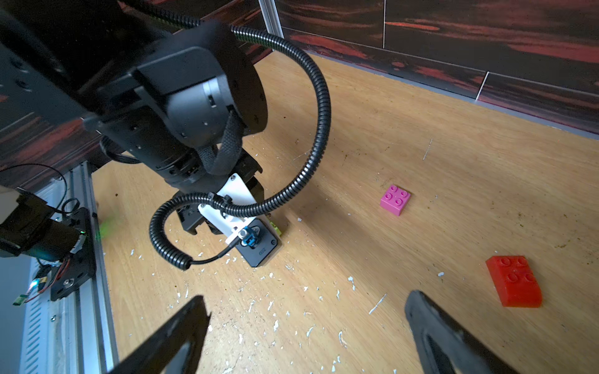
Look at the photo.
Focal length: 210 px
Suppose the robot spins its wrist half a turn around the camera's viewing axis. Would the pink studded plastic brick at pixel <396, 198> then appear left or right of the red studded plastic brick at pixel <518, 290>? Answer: right
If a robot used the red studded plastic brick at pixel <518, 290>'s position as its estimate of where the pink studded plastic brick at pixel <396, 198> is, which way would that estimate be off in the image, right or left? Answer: right
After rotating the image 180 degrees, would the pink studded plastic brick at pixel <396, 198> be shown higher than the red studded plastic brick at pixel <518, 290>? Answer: no
